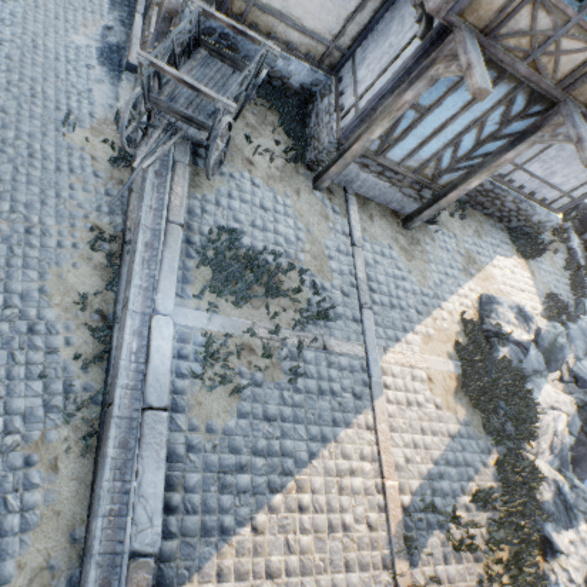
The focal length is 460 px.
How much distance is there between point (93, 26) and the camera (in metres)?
12.3

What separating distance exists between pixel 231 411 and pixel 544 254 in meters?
11.9

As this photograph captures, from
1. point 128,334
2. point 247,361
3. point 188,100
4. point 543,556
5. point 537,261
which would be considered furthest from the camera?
point 537,261

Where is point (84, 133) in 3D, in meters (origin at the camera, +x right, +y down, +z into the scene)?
(-4.75, -3.65, 9.84)

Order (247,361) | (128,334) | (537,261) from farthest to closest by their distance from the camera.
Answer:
1. (537,261)
2. (247,361)
3. (128,334)

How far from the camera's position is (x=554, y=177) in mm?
12410

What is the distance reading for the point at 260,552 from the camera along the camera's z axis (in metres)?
6.31

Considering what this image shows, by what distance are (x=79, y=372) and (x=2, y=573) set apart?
8.59 ft

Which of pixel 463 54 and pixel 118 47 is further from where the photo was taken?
pixel 118 47

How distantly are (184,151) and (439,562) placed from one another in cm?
819

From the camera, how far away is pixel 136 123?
7.92 meters

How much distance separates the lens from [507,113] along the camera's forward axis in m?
8.68

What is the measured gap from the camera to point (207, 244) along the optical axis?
25.1 feet

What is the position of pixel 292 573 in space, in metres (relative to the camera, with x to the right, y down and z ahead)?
(-0.04, 3.76, 6.44)

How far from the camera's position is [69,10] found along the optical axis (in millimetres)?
12194

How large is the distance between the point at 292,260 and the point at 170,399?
10.8 feet

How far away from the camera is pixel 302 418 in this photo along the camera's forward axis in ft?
24.5

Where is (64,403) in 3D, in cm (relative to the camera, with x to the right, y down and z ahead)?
(-338, 161, 663)

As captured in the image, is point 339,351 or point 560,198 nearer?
point 339,351

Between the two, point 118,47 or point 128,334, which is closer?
point 128,334

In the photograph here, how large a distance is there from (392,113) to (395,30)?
1913 mm

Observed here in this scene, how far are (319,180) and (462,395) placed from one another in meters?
5.35

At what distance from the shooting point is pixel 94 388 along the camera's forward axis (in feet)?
22.9
